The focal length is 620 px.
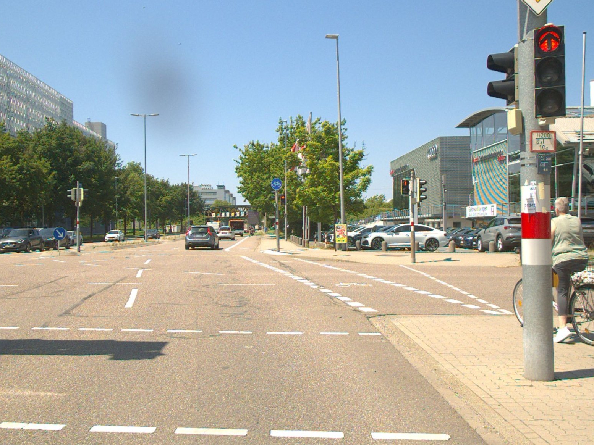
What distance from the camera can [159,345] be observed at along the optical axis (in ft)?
24.3

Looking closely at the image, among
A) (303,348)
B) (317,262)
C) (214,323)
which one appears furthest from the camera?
(317,262)

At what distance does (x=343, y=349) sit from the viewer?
727 cm

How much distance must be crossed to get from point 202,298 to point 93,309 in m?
2.29

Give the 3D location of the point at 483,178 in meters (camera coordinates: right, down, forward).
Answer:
(18.31, -4.17, 61.19)

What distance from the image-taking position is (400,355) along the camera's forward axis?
7.20 m

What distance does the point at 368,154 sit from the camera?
110 feet

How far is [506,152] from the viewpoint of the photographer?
182 feet

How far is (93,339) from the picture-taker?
7.70m

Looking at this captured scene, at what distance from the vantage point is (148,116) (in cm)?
5052

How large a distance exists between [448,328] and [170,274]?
10.5m

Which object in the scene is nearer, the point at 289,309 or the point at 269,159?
the point at 289,309

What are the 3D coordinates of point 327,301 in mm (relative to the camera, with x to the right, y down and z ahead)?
(570, 1424, 11653)

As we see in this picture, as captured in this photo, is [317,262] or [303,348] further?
[317,262]

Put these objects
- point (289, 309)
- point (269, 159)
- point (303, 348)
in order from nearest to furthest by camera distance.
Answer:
1. point (303, 348)
2. point (289, 309)
3. point (269, 159)

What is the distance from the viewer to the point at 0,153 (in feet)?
201

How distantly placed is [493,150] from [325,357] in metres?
55.1

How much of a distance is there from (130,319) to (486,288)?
827 cm

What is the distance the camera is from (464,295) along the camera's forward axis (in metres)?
12.7

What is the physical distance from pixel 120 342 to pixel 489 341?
463cm

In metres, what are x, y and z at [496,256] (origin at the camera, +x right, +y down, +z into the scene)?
(7.78, 1.26, 24.45)

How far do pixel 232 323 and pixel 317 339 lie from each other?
1711 mm

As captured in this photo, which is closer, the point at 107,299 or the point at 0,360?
the point at 0,360
